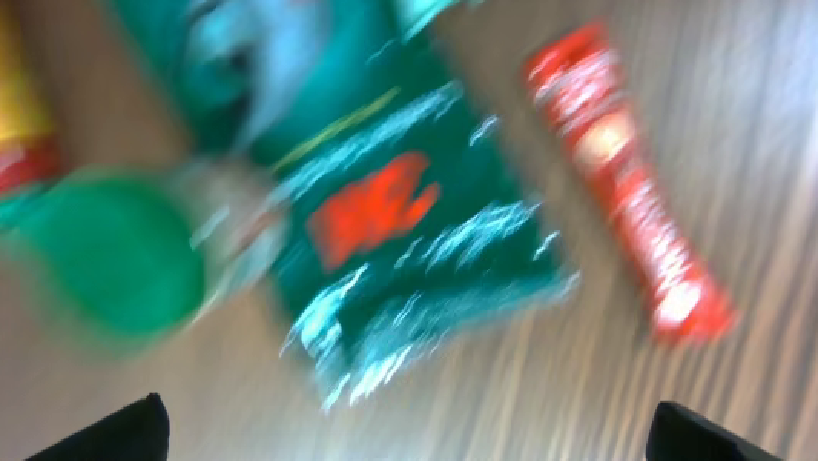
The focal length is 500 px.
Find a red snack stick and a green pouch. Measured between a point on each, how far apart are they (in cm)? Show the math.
Red snack stick: pixel (626, 182), depth ~ 23.8 cm
Green pouch: pixel (413, 218), depth ~ 24.6 cm
Difference in the image plane ~ 10.4 cm
Depth difference = 24.6 - 23.8 = 0.8 cm
Total distance = sqrt(difference in the image plane**2 + depth difference**2) = sqrt(10.4**2 + 0.8**2) = 10.4 cm
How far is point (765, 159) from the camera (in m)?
0.234
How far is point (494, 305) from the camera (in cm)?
25.4
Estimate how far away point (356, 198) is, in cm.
24.6
